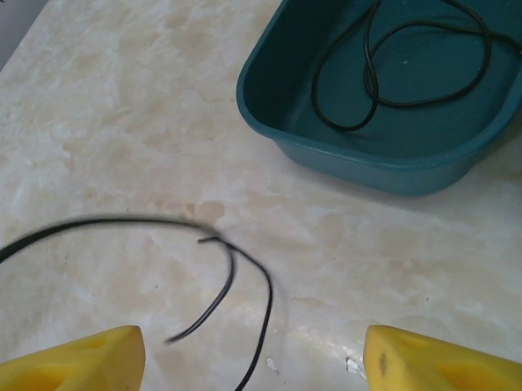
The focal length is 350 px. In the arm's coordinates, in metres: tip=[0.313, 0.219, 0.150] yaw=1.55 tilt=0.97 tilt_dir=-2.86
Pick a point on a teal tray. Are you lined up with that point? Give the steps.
Teal tray: at (423, 160)
Where the gripper would land if lowered vertically: (345, 364)
Error right in the picture: about 0.060 m
Error up in the picture: about 0.086 m
Picture right, in the arm's axes = (cos(yaw), sin(yaw)) = (cos(1.55), sin(1.55)) = (0.021, 1.000)
Picture up, in the arm's axes = (-sin(yaw), cos(yaw)) = (-1.000, 0.021)
Move = error right * picture right + error up * picture up = 0.060 * (0.021, 1.000) + 0.086 * (-1.000, 0.021) = (-0.085, 0.062) m
Goal = tip + move = (0.313, 0.219) + (-0.085, 0.062) = (0.228, 0.281) m
Length of the move = sqrt((-0.085)^2 + 0.062^2) = 0.105 m
Lined up (within 0.02 m)? 0.105 >= 0.02, so no
